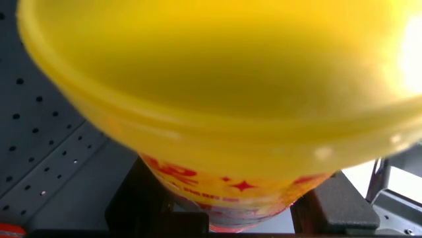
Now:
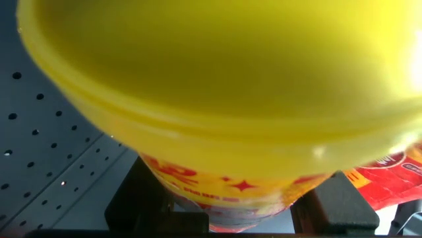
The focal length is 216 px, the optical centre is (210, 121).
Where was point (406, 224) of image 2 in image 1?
[375, 201]
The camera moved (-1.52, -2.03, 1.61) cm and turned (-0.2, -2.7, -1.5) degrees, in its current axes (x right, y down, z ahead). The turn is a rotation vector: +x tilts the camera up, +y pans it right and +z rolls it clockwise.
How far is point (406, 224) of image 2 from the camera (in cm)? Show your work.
In image 1: (375, 201)
Lens distortion: small
With the camera's turn undone = (375, 201) rotated by (0.2, 2.7, 1.5) degrees = (389, 208)
Parallax in x = 389 - 406 = -17 px
Pixels from centre = 389 - 210 = 179 px
Depth = (focal length * move right - pixels from centre * move ahead) / parallax = (216 * (-1.52) - 179 * 1.61) / (-17) = (-328.32 - 288.19) / (-17) = -616.51 / (-17) = 36.3 cm
